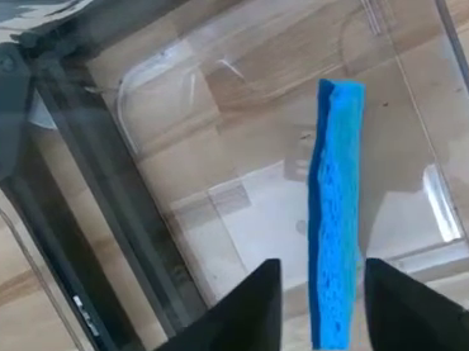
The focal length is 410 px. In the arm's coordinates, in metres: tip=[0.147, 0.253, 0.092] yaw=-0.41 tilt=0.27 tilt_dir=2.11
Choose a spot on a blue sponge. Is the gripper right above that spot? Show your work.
Blue sponge: at (334, 162)
Going straight down, the gripper lands at: (342, 240)
Error right in the image ≈ -0.003 m
Error up in the image ≈ 0.028 m
Image right, in the arm's axes = (cos(yaw), sin(yaw)) = (cos(-0.41), sin(-0.41)) = (0.917, -0.399)
Image up, in the arm's axes = (-sin(yaw), cos(yaw)) = (0.399, 0.917)
Move = error right * image right + error up * image up = -0.003 * (0.917, -0.399) + 0.028 * (0.399, 0.917) = (0.008, 0.027) m
New position = tip + move = (0.147, 0.253) + (0.008, 0.027) = (0.155, 0.280) m
Distance to move = sqrt(0.008^2 + 0.027^2) = 0.028 m
Lined up (within 0.02 m)? 0.028 >= 0.02, so no
